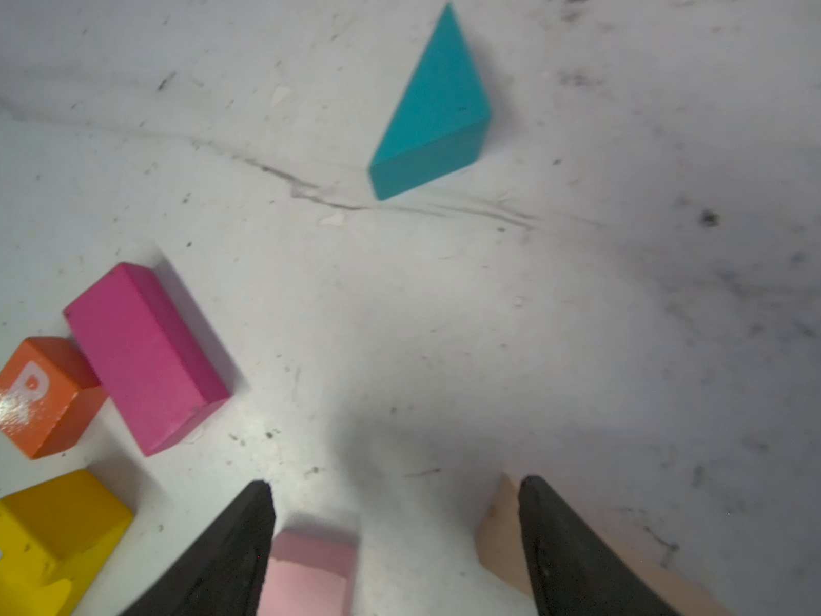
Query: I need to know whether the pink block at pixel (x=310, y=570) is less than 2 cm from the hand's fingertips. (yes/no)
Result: No.
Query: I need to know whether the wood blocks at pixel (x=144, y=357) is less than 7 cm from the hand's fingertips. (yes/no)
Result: No.
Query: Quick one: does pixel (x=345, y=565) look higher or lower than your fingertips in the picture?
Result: Lower.
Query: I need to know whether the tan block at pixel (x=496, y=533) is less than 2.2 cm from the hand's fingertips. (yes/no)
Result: No.
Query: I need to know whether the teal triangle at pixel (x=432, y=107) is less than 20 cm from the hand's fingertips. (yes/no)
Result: Yes.
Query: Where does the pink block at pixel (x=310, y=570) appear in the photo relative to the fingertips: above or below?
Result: Below.
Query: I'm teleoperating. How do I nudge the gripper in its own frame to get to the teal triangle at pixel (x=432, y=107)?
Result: 1.4 cm right, then 8.9 cm up, then 5.8 cm forward.
